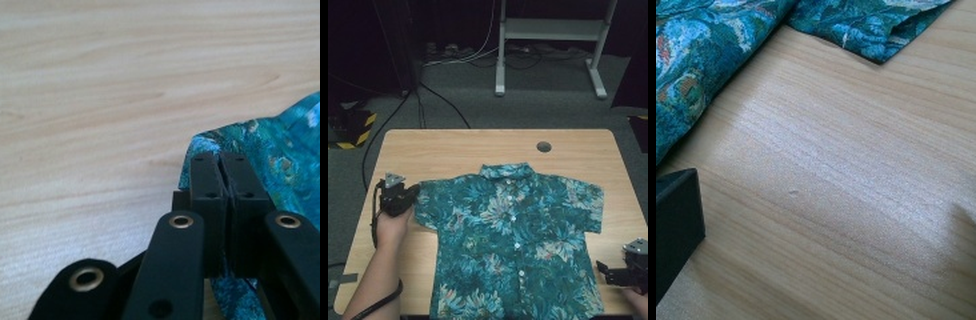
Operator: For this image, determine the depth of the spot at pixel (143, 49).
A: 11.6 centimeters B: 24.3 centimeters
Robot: B: 24.3 centimeters
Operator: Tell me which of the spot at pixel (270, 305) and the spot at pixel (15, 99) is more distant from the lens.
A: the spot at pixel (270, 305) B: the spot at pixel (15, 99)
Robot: B: the spot at pixel (15, 99)
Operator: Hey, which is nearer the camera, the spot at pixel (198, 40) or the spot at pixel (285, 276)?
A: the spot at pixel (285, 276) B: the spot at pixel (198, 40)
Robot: A: the spot at pixel (285, 276)
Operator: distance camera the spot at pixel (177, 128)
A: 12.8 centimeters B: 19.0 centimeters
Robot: B: 19.0 centimeters
